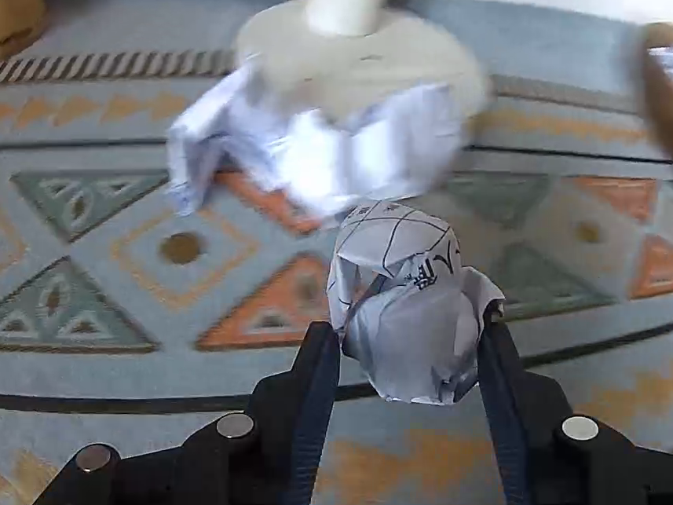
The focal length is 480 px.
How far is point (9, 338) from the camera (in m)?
0.126
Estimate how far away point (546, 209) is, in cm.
25.3
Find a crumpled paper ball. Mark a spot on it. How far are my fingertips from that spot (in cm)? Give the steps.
Where the fingertips would meet: pixel (403, 337), depth: about 13.1 cm
Crumpled paper ball: pixel (410, 316), depth: about 10.3 cm
Forward = object depth - fingertip depth = 10.3 - 13.1 = -2.8 cm
Right of the fingertips: about 0.1 cm
Down from the fingertips: about -1.2 cm
Straight-line distance = sqrt(forward^2 + right^2 + down^2) = sqrt((-2.8)^2 + 0.1^2 + (-1.2)^2) = 3.0 cm
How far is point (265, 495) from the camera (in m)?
0.064
